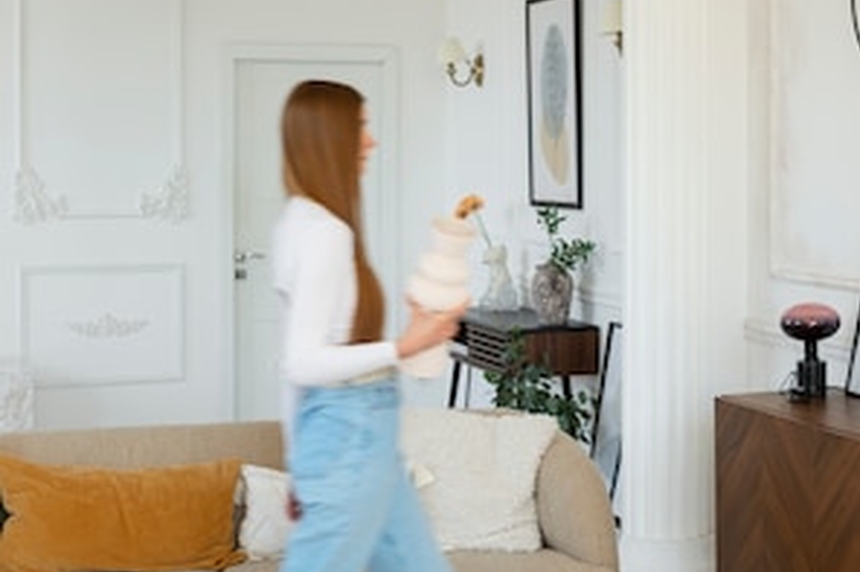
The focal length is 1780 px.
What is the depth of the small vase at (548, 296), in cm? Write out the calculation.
Endpoints: (552, 261), (552, 323)
Real size ≈ 24.9 cm
Apparent size = 323 − 261 = 62 px
Distance = focal length × real size / apparent size = 1780 × 24.9 / 62 = 714.9 cm
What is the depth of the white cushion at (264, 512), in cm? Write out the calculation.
Endpoints: (265, 466), (263, 560)
Real size ≈ 23.0 cm
Apparent size = √((265 − 263)² + (560 − 466)²) = 94 px
Distance = focal length × real size / apparent size = 1780 × 23.0 / 94 = 435.5 cm
